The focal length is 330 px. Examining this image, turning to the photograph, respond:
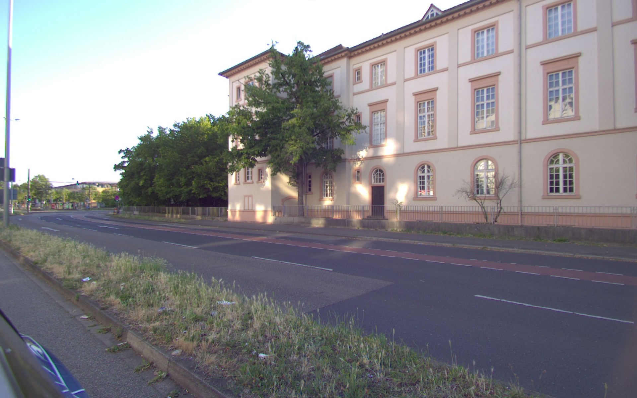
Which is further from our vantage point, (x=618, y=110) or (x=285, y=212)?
(x=285, y=212)

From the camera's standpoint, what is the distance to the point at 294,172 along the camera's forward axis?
2411cm

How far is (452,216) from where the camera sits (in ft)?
65.8

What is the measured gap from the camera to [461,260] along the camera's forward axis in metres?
9.36

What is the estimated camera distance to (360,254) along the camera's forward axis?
10.3 metres

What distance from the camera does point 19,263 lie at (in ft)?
27.7

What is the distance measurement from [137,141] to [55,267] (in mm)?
35433

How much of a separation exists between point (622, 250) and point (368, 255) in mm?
8405

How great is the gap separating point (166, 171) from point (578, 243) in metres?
33.5

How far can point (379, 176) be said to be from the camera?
2791 centimetres

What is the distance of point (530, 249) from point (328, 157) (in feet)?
45.7

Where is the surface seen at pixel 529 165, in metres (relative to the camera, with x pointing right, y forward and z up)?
(11.38, 17.44, 1.67)

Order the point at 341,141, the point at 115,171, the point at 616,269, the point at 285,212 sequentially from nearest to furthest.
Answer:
the point at 616,269
the point at 341,141
the point at 285,212
the point at 115,171

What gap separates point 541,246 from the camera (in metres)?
12.2

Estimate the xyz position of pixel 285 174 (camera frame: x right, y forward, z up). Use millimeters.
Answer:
(-2244, 26305, 1799)

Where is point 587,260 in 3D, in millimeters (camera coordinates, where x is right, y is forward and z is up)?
(7959, 9607, -1765)

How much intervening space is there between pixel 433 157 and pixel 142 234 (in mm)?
17563

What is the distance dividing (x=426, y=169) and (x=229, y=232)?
13046 mm

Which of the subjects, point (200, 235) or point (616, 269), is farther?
point (200, 235)

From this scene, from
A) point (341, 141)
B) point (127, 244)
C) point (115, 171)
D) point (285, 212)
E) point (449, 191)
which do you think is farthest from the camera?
point (115, 171)

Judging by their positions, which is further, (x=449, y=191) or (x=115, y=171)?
(x=115, y=171)

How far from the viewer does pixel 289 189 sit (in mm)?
26604

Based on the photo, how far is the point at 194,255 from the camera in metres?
10.0
